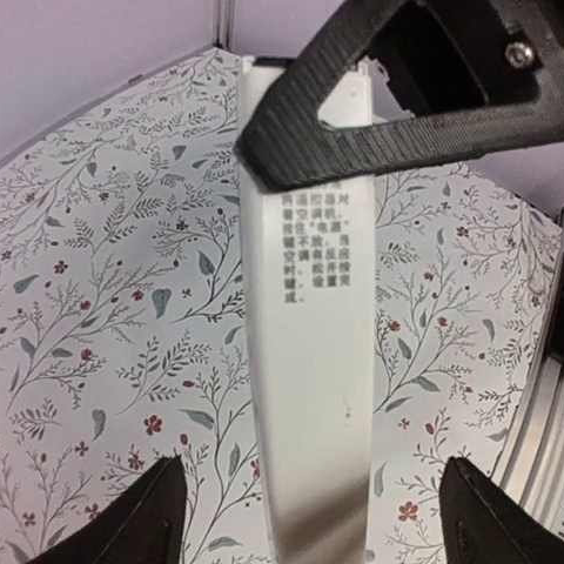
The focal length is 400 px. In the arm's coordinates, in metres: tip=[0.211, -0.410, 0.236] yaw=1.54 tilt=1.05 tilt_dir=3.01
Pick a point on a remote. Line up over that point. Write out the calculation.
Remote: pixel (310, 354)
Spot straight below the gripper: (314, 483)
Error right in the picture ≈ -0.005 m
Error up in the picture ≈ 0.026 m
Picture right, in the arm's axes = (cos(yaw), sin(yaw)) = (cos(1.54), sin(1.54)) = (0.031, 1.000)
Picture up, in the arm's axes = (-sin(yaw), cos(yaw)) = (-1.000, 0.031)
Move = error right × picture right + error up × picture up = -0.005 × (0.031, 1.000) + 0.026 × (-1.000, 0.031) = (-0.026, -0.004) m
Target = tip + move = (0.211, -0.410) + (-0.026, -0.004) = (0.185, -0.414) m
Distance to move = √((-0.026)² + (-0.004)²) = 0.026 m
Lined up before the move (within 0.02 m)? 0.026 ≥ 0.02, so no
